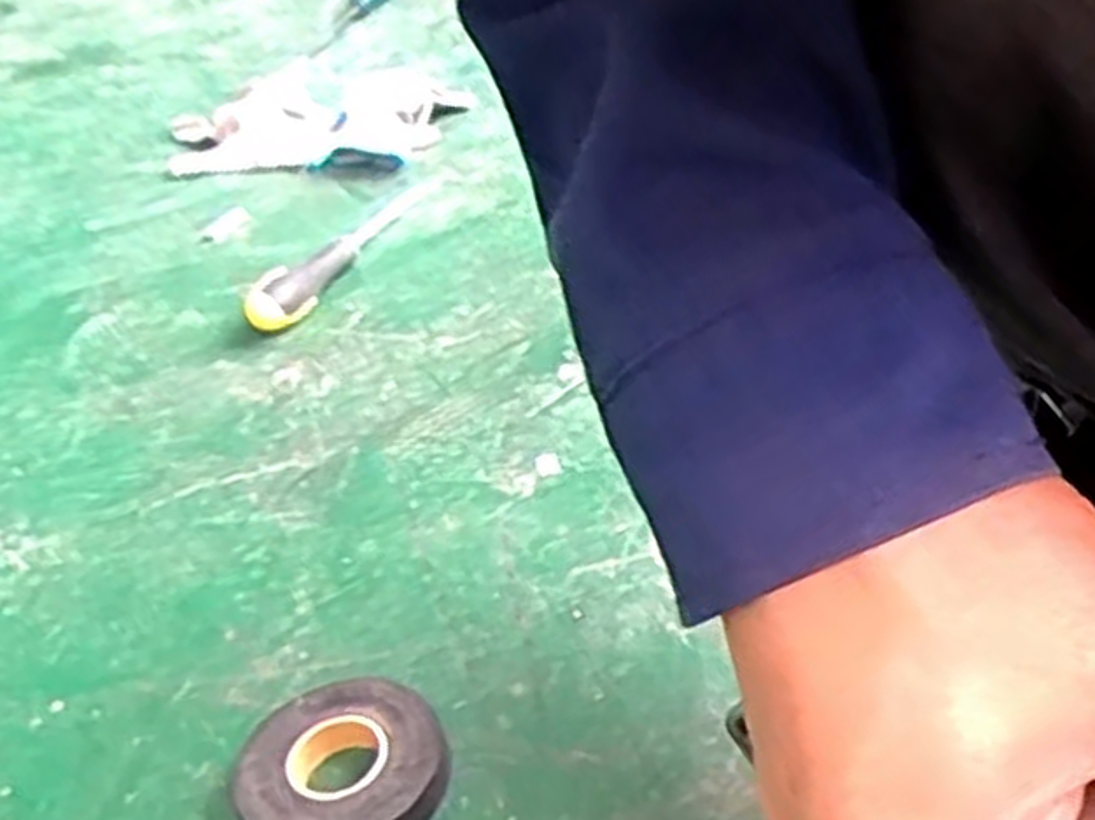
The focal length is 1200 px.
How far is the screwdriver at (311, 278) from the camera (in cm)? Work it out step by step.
Edges: (242, 314), (437, 184)
Actual size across the view ≈ 16.3 cm
Size in pixels = √((437 - 242)² + (314 - 184)²) = 234 px
Distance from the camera = focal length · actual size / size in pixels = 1200 · 16.3 / 234 = 83.6 cm
